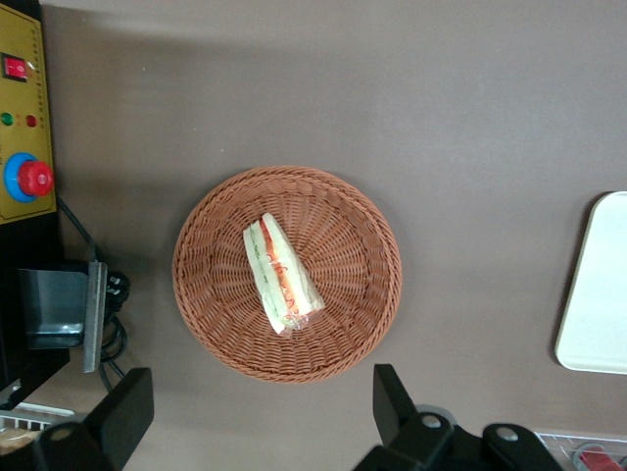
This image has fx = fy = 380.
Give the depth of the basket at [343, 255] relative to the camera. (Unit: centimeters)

51.7 cm

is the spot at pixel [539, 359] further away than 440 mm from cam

yes

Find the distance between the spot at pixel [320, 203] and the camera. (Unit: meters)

0.502 m

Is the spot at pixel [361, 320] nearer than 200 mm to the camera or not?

no

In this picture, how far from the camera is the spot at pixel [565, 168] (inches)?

19.6 in

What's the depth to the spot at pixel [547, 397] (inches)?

22.9 in

